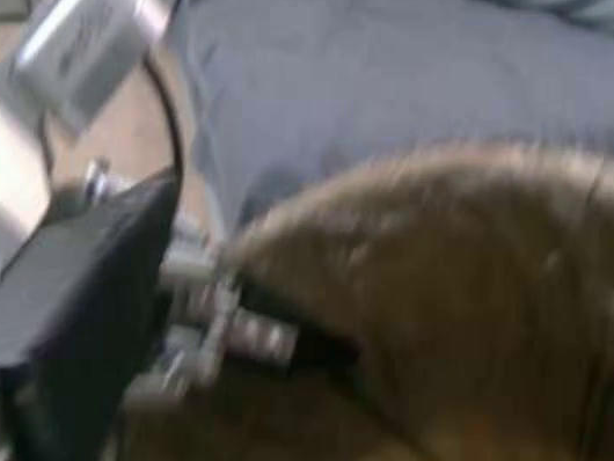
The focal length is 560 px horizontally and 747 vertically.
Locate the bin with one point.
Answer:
(445, 263)

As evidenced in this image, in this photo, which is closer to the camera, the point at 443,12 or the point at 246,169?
the point at 246,169

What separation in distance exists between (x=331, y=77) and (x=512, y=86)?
0.20 metres

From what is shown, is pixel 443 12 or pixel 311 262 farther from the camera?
pixel 443 12

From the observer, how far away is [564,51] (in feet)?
2.31

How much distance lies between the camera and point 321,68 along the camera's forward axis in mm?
595

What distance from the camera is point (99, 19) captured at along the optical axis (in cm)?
17.2

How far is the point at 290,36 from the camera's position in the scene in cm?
66.4

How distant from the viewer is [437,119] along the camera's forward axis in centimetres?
52.5

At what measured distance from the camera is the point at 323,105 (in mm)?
531

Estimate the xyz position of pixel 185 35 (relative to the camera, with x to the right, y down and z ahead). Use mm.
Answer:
(-144, -176, 680)

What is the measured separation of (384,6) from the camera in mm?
799

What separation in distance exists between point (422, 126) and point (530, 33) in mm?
339

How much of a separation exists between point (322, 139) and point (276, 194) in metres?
0.06

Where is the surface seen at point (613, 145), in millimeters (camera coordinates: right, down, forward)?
(317, -66, 555)

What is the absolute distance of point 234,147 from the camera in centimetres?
47.2

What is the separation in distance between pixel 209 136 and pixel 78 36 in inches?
13.57
